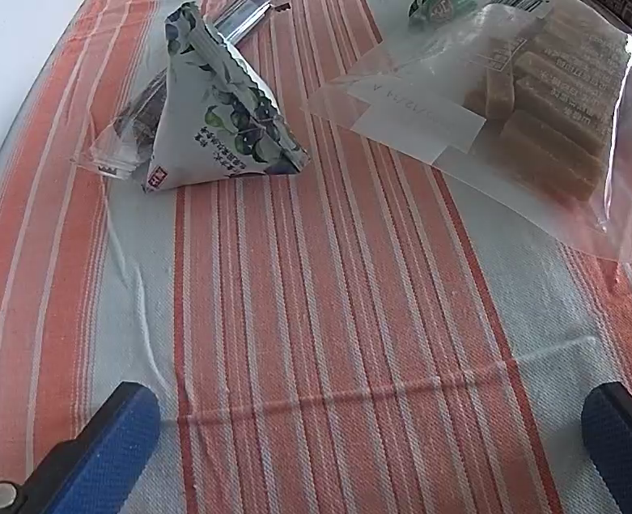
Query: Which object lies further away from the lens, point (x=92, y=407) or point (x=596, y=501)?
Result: Point (x=92, y=407)
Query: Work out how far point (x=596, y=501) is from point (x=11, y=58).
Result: 273 mm
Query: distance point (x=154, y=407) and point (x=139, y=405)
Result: 8 mm
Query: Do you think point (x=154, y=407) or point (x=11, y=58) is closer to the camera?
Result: Point (x=154, y=407)
